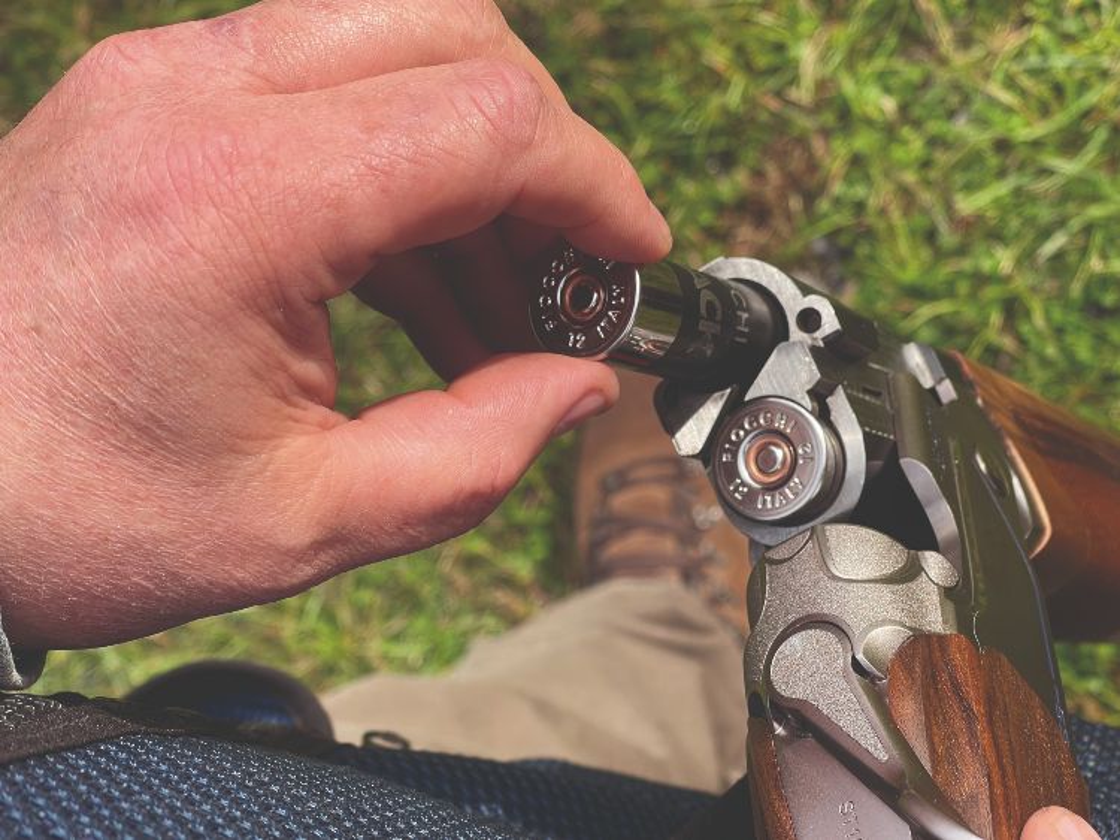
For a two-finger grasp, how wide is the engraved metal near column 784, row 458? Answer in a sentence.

The engraved metal near column 784, row 458 is roughly 2.2 centimeters across.

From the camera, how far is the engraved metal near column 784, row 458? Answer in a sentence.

Looking through the camera, the engraved metal near column 784, row 458 is about 29.9 centimeters away.

